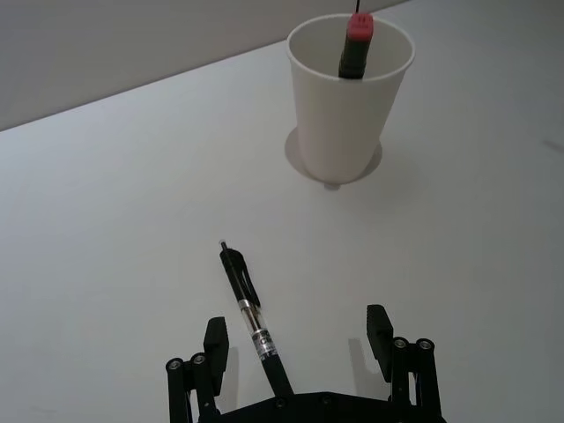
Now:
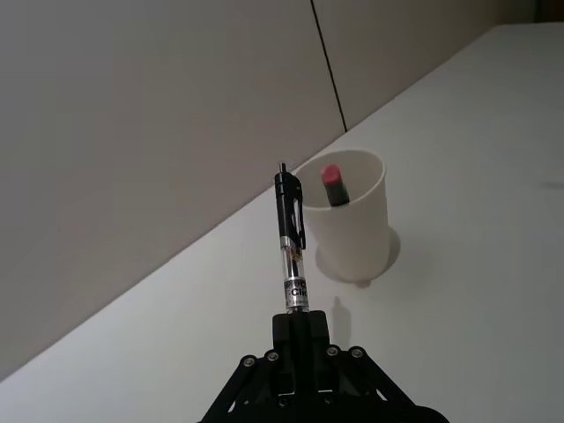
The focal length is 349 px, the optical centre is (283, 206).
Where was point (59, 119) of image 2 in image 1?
out of view
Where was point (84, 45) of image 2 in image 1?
out of view
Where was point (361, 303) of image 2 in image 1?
[326, 205]
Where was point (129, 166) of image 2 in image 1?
out of view
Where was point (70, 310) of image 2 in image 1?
out of view
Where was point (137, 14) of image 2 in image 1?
out of view
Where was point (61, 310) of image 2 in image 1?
out of view
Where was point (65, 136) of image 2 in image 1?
out of view
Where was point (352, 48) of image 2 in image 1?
out of view
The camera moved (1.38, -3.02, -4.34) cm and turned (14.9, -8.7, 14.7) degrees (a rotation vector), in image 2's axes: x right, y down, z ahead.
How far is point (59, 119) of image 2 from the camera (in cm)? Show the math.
In image 1: out of view, so can't triangulate
Estimated depth ≈ 35.5 cm
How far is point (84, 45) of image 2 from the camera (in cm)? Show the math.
In image 1: out of view, so can't triangulate
Estimated depth ≈ 34.2 cm
